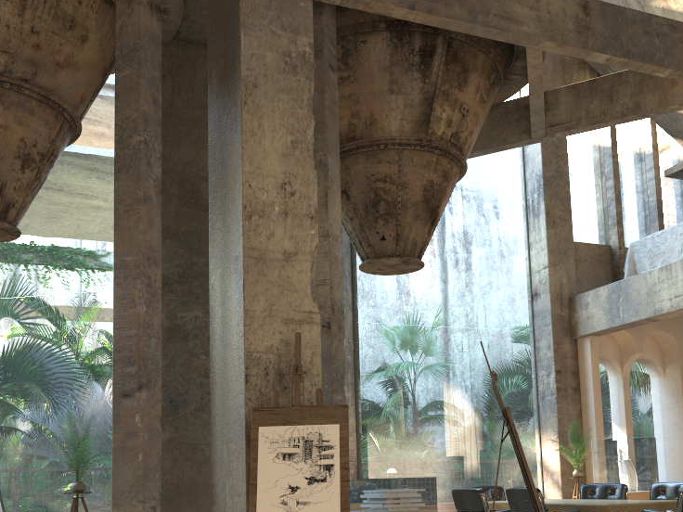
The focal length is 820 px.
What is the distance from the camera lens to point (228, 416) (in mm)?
6424

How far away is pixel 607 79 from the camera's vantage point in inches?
450

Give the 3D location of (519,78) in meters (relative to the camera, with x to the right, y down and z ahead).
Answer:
(2.40, -2.36, 11.47)

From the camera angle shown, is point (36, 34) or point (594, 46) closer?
point (36, 34)

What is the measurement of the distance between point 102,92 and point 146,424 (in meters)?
39.2

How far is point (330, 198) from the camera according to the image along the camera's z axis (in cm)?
841

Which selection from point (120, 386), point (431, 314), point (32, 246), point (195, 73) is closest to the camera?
point (120, 386)

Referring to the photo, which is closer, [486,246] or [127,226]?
[127,226]

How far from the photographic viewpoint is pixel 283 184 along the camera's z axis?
663 cm

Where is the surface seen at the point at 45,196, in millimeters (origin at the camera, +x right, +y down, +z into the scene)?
(-16742, -3304, 47430)

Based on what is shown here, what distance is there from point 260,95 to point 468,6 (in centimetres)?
325

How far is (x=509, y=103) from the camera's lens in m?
12.1

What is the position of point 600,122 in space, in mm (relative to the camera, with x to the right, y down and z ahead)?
(3494, -1767, 11343)

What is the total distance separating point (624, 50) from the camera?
9.75m

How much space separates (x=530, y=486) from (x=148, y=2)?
572 centimetres

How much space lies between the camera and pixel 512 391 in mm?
53833

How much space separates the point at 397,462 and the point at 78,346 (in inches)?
762

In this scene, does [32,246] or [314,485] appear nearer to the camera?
[314,485]

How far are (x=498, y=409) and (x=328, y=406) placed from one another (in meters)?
50.1

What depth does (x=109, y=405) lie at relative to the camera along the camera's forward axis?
41.2 meters

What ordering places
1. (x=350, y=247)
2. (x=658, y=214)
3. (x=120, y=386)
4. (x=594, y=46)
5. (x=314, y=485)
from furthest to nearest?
1. (x=658, y=214)
2. (x=350, y=247)
3. (x=594, y=46)
4. (x=120, y=386)
5. (x=314, y=485)

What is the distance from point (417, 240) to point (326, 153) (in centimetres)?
207

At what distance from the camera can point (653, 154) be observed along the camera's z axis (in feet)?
50.7
